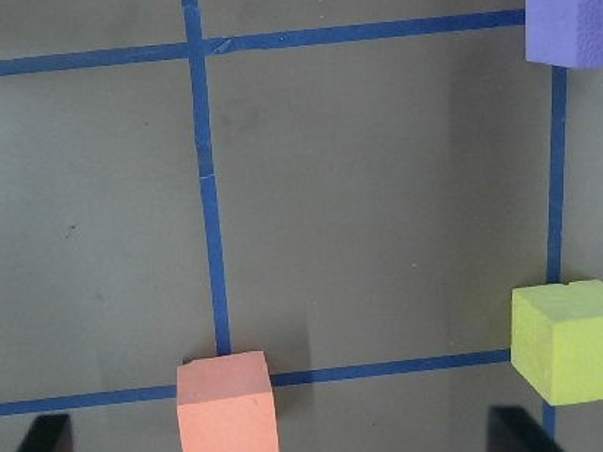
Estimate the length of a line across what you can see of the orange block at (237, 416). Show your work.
Physical size ≈ 6.1 cm
Edges: (178, 425), (274, 411)
Size in pixels = √((274 - 178)² + (425 - 411)²) = 97 px
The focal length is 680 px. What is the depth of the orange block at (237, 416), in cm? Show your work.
Distance = focal length × physical size / size in pixels = 680 × 6.1 / 97 = 42.8 cm
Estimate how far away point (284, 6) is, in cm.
43.0
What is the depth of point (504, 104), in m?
0.45
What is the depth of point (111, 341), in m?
0.48
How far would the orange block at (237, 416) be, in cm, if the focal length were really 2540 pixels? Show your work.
Distance = focal length × physical size / size in pixels = 2540 × 6.1 / 97 = 159.7 cm
